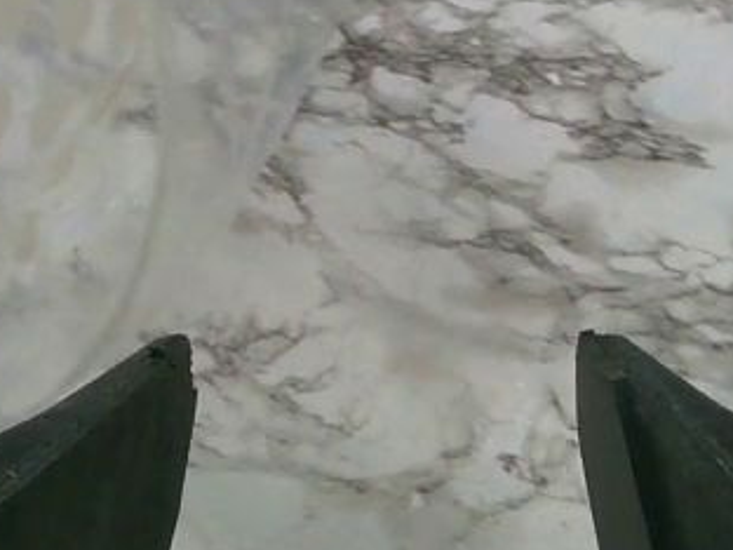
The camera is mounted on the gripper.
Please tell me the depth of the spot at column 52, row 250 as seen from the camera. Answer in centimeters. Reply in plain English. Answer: The spot at column 52, row 250 sits 52.9cm from the camera.
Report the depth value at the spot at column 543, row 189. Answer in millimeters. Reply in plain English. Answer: The spot at column 543, row 189 lies at roughly 455mm from the camera.
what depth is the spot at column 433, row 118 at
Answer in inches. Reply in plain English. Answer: The z-distance from the camera to the spot at column 433, row 118 is 19.1in.
